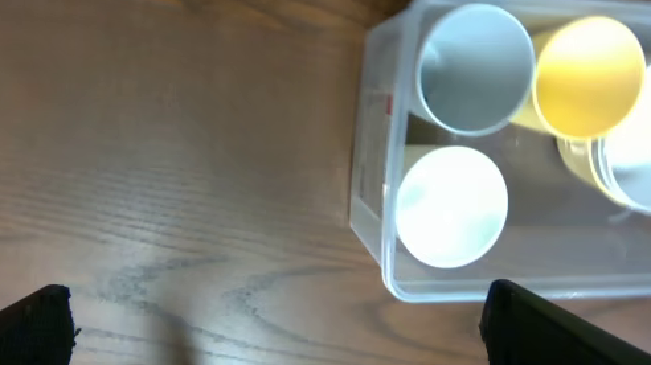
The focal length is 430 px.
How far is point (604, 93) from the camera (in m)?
0.280
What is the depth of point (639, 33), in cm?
28.6
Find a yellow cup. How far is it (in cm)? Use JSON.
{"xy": [590, 57], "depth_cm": 28.1}
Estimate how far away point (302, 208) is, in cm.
34.4
